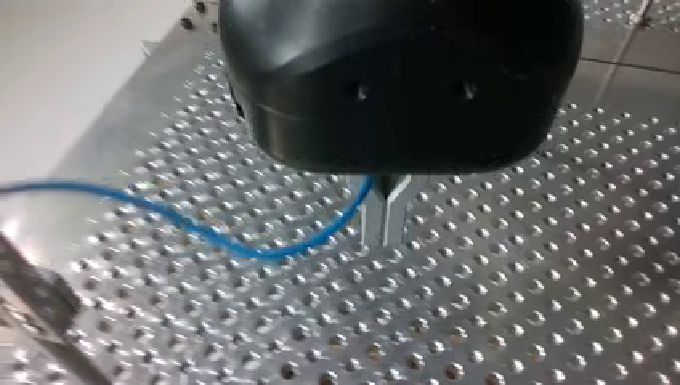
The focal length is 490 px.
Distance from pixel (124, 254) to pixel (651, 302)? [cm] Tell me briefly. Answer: Straight-line distance, pixel (651, 302) to pixel (124, 254): 29.9 cm.
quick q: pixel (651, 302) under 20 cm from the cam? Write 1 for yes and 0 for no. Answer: 0
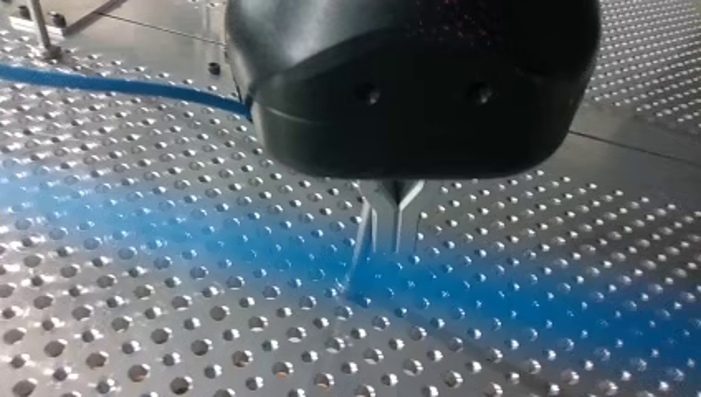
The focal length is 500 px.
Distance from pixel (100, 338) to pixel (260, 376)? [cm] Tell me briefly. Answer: Straight-line distance, pixel (260, 376) to pixel (100, 338): 7.7 cm.
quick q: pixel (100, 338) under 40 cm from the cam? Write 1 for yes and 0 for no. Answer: 1
